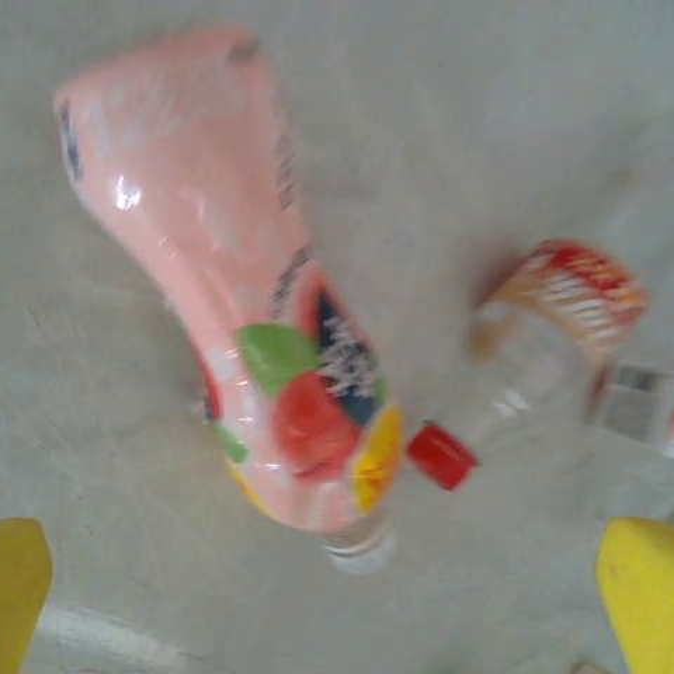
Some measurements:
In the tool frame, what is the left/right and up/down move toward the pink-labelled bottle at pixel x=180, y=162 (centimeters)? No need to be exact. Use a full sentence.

To center the pink-labelled bottle at pixel x=180, y=162 on the tool axis, the gripper moves 4 centimeters to the left and 5 centimeters up.

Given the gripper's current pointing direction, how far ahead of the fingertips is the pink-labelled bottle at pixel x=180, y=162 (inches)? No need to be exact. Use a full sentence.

For the fingertips to be even with the pink-labelled bottle at pixel x=180, y=162, the arm must advance 3 inches.

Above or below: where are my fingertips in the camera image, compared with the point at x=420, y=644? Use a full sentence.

The fingertips appear above the point at x=420, y=644 in the camera image.

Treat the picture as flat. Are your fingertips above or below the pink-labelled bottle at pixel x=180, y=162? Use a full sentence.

The fingertips appear below the pink-labelled bottle at pixel x=180, y=162 in the picture.

